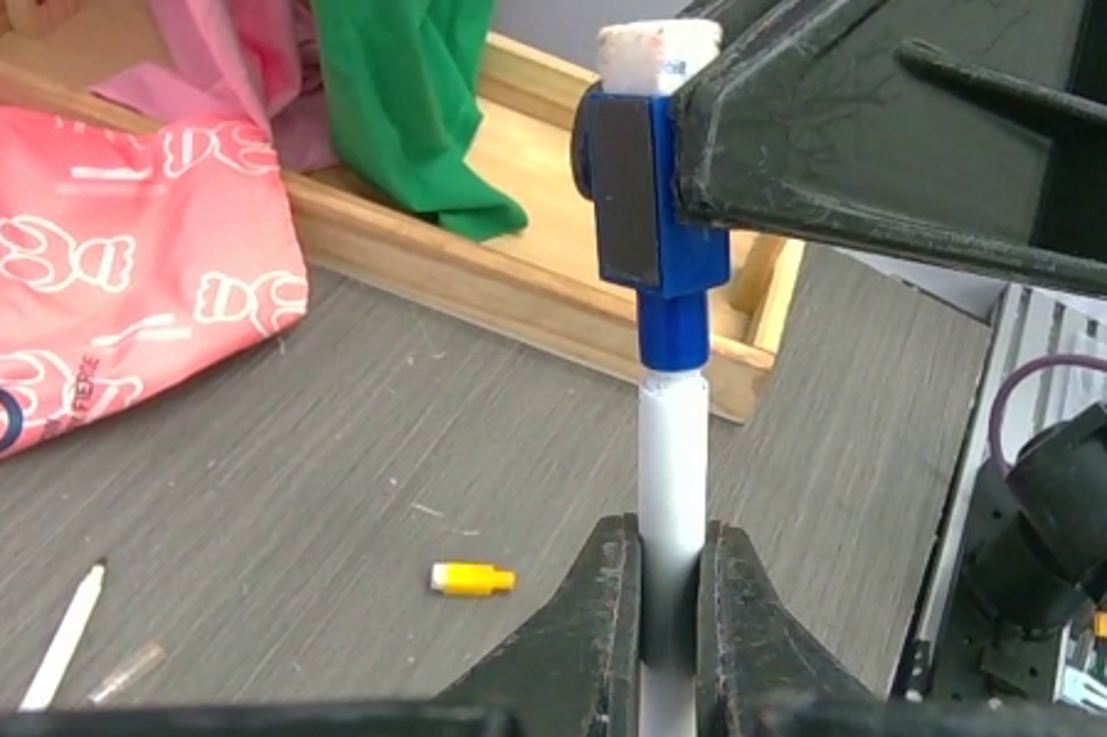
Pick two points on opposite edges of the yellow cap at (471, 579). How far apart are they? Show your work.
Actual span ≈ 4.2 cm
Edge pixels: (432, 579), (516, 579)
Apparent span = 516 − 432 = 84 px
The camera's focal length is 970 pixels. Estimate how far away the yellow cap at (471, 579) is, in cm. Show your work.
Depth = focal length × actual span ÷ apparent span = 970 × 4.2 ÷ 84 = 48.5 cm
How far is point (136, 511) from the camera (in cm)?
46.8
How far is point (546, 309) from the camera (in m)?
0.581
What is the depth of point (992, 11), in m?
0.127
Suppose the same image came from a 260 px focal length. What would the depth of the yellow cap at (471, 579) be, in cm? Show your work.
Depth = focal length × actual span ÷ apparent span = 260 × 4.2 ÷ 84 = 13.0 cm
